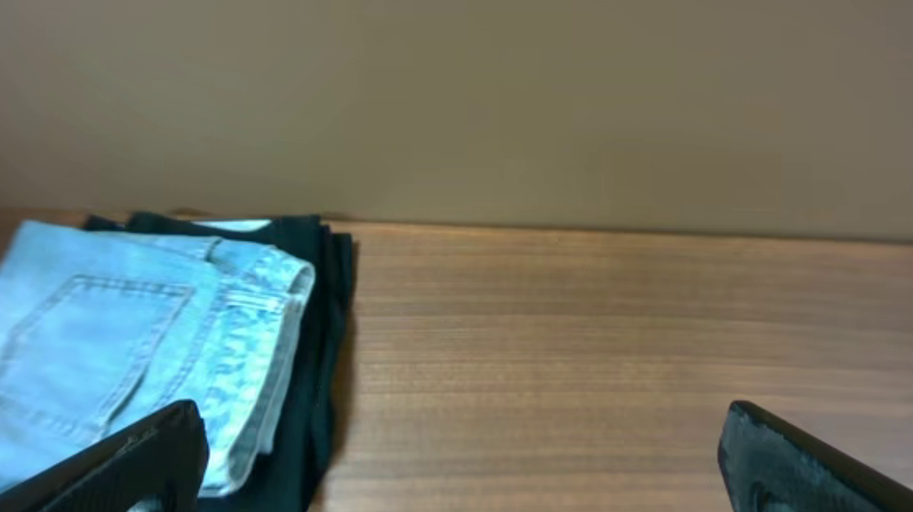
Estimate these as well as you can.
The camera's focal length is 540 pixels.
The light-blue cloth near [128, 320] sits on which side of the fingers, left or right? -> Left.
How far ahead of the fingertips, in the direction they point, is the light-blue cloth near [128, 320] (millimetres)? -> 285 millimeters.
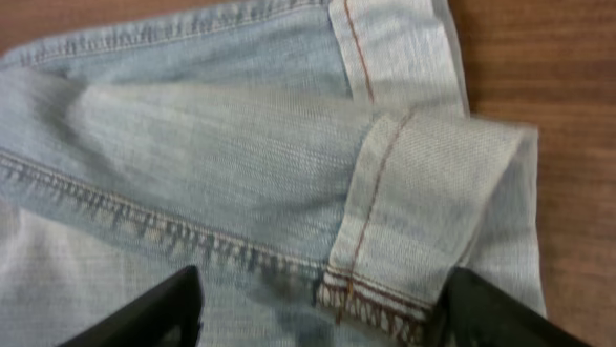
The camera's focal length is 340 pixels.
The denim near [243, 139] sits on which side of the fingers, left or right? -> Left.
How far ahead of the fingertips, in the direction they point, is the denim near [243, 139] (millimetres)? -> 42 millimeters.
